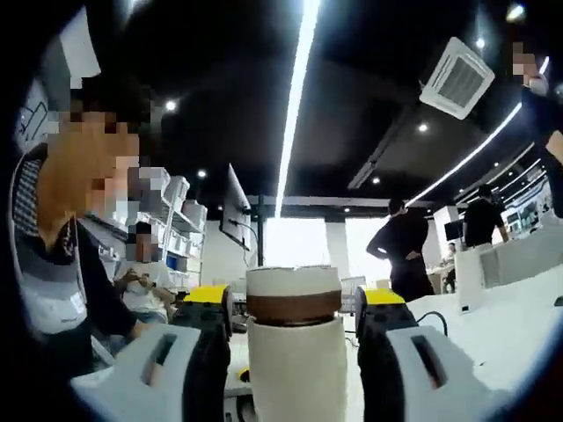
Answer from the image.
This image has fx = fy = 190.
Operator: Compare the spot at pixel [293, 178] with the spot at pixel [309, 318]: which one is closer to the camera? Use a full sentence.
Robot: In this photo, of the spot at pixel [293, 178] and the spot at pixel [309, 318], the one closer to the camera is the spot at pixel [309, 318].
Operator: What depth would a depth sensor at the camera report for the cup lid seen at [293, 293]? Use a full sentence.
Robot: The estimated depth of the cup lid seen at [293, 293] from the camera is 9 centimetres.
Operator: please estimate depth for the spot at pixel [339, 73]
Use a full sentence.
Robot: From the lens, the spot at pixel [339, 73] is about 168 centimetres away.
Operator: Estimate how far from the lens the spot at pixel [195, 125] is. Use a full sentence.
Robot: The z-distance from the camera to the spot at pixel [195, 125] is 228 centimetres.
Operator: please estimate depth for the spot at pixel [389, 172]
Use a full sentence.
Robot: Measured from the camera, the spot at pixel [389, 172] is 340 centimetres away.
Operator: Distance of the spot at pixel [397, 174] from the lens? Use a full sentence.
Robot: The z-distance from the camera to the spot at pixel [397, 174] is 343 centimetres.
Operator: What's the distance to the spot at pixel [406, 131] from the camera position? Use a full sentence.
Robot: The estimated depth of the spot at pixel [406, 131] from the camera is 236 centimetres.
Operator: Estimate how far the spot at pixel [309, 318] lies from the cup lid seen at [293, 293] in the physical scene. Use a full sentence.
Robot: The actual distance between the cup lid seen at [293, 293] and the spot at pixel [309, 318] is close to 2 centimetres.
